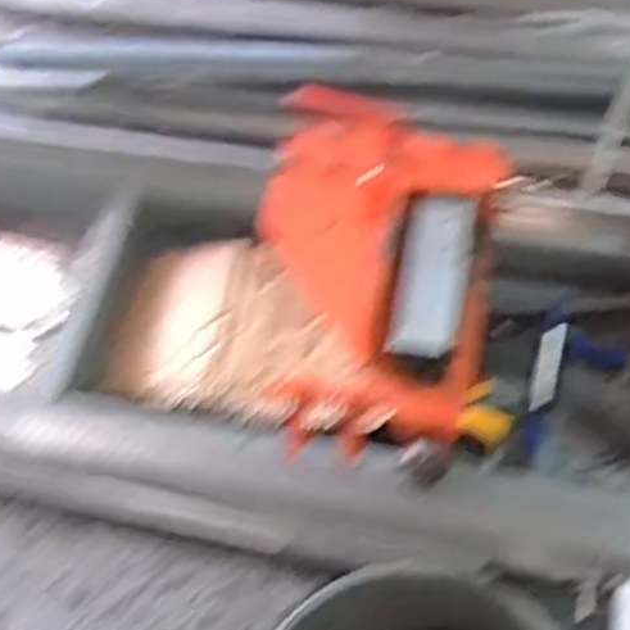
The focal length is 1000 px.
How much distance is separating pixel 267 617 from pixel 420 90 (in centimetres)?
86.9

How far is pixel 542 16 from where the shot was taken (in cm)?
163.2

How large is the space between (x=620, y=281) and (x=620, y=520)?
21.3 centimetres

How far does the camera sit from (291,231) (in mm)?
806

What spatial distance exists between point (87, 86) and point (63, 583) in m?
0.863

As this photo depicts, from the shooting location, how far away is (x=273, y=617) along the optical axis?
136.5 centimetres

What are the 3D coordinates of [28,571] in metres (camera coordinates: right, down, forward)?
(-0.396, 0.356, 1.418)

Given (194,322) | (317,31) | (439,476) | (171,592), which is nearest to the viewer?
(439,476)

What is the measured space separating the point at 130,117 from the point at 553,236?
1.140 meters

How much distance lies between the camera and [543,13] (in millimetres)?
1631

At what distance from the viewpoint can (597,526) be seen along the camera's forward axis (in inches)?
27.84

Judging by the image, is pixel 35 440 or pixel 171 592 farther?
pixel 171 592

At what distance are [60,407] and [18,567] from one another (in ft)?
2.354

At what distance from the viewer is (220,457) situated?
30.41 inches

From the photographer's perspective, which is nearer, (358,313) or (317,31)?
(358,313)

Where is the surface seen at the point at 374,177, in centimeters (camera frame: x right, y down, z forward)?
(4.5, -10.6, 76.1)

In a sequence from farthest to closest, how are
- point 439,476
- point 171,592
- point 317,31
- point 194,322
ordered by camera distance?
point 317,31 > point 171,592 > point 194,322 > point 439,476

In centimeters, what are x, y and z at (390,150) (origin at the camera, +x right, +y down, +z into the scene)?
(6.1, -13.2, 79.7)

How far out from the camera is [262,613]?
4.482ft

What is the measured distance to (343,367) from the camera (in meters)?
0.773

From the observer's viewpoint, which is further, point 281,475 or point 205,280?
point 205,280

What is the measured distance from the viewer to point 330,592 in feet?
4.072

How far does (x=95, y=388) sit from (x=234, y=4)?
3.722 feet
